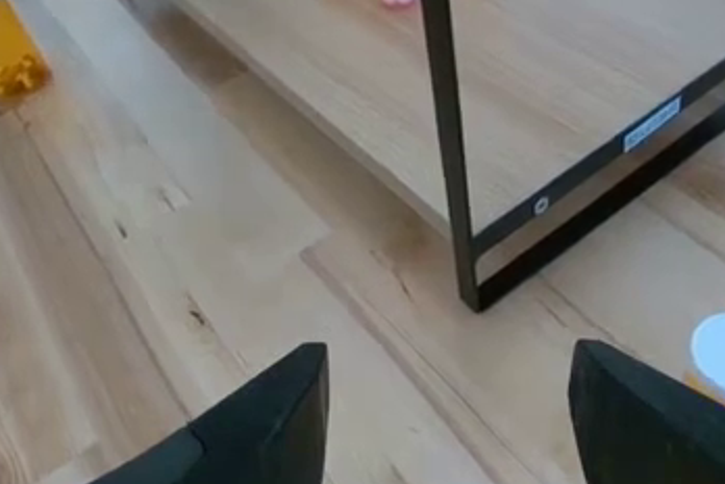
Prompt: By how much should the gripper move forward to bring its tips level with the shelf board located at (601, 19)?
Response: 23.8 centimetres

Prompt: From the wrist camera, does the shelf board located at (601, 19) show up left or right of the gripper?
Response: right

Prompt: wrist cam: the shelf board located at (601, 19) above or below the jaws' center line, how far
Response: up 4.8 centimetres

